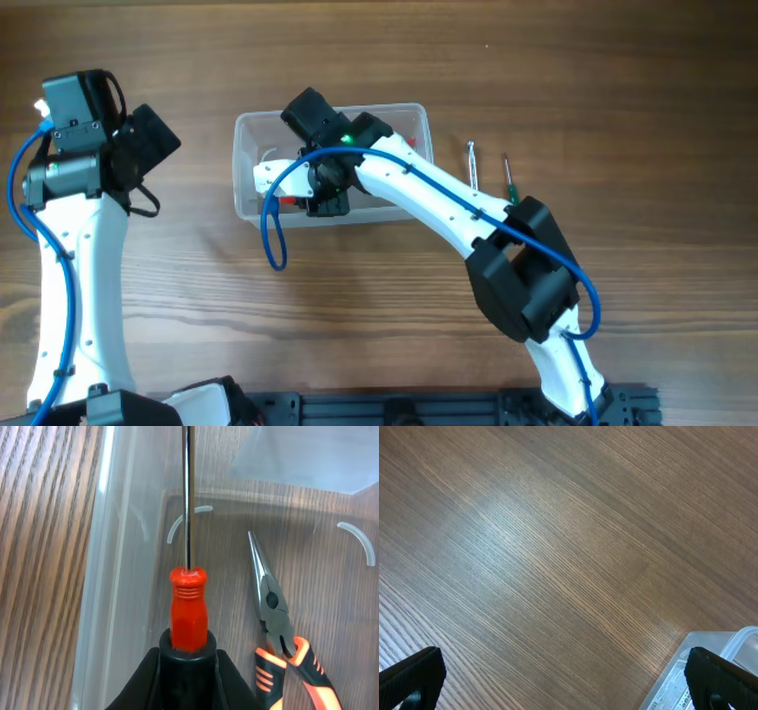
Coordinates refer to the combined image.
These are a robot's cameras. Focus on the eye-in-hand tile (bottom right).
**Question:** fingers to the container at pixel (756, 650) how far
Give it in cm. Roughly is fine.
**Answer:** ~33 cm

